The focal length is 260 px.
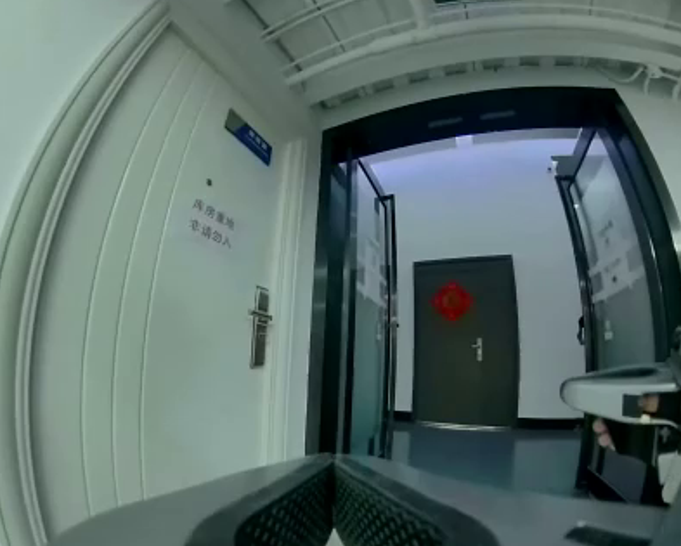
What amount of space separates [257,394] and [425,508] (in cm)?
103.7

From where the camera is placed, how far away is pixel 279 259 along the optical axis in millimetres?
1170

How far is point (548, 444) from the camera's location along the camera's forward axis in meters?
2.242

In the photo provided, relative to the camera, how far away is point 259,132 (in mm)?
1181

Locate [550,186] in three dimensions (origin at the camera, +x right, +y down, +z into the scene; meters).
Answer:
(3.164, -1.431, 3.426)

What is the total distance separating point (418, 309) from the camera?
362.9 centimetres

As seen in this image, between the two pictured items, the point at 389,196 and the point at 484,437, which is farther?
the point at 484,437

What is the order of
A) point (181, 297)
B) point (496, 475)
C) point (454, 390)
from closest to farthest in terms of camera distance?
point (181, 297) < point (496, 475) < point (454, 390)

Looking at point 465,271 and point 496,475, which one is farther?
point 465,271

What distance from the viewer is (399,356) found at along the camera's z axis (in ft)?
11.568

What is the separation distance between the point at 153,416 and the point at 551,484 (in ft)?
10.395

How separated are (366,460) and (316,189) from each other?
159.7 cm

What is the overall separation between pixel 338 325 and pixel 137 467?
1.029 meters

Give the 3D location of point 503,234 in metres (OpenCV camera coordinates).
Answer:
(2.327, -0.609, 3.494)

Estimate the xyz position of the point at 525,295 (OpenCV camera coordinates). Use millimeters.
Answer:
(2514, 225, 3158)

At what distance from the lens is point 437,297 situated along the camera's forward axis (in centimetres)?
358.2

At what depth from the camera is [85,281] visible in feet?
1.570

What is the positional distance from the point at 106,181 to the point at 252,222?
57.9 centimetres

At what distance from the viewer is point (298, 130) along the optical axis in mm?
1512

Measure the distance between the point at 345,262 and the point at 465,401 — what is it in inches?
112.73

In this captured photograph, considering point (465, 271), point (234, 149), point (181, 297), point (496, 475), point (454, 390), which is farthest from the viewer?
point (465, 271)

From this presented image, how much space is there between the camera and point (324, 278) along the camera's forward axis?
139.1 cm

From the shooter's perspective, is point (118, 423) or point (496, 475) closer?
point (118, 423)
